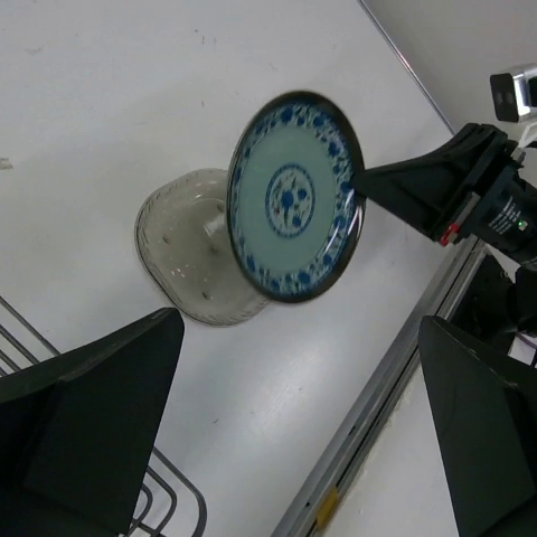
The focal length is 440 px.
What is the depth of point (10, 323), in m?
0.321
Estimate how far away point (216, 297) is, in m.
0.414
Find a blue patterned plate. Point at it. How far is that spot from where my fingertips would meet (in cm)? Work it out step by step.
Where the fingertips would meet: at (297, 321), depth: about 14.9 cm
Blue patterned plate: at (294, 209), depth: about 33.1 cm
Ahead = object depth - fingertip depth = 33.1 - 14.9 = 18.2 cm
Right of the fingertips: about -0.9 cm
Down from the fingertips: about -6.4 cm
Total distance = sqrt(ahead^2 + right^2 + down^2) = sqrt(18.2^2 + (-0.9)^2 + (-6.4)^2) = 19.3 cm
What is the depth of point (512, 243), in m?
0.377
